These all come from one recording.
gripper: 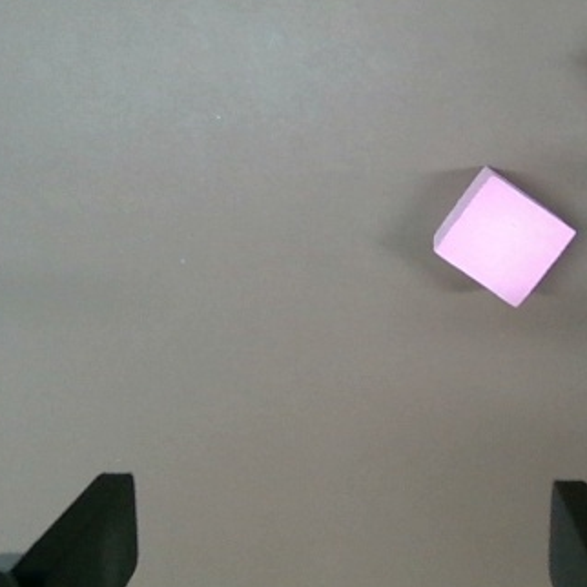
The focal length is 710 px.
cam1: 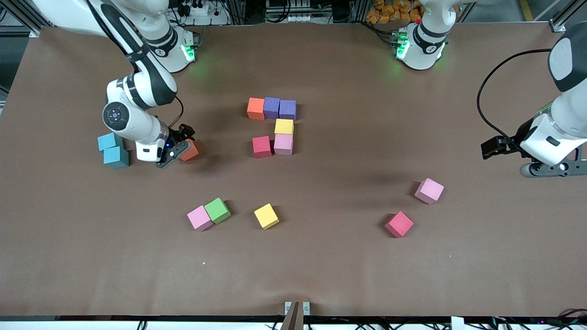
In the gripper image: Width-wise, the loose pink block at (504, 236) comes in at 70 mm.
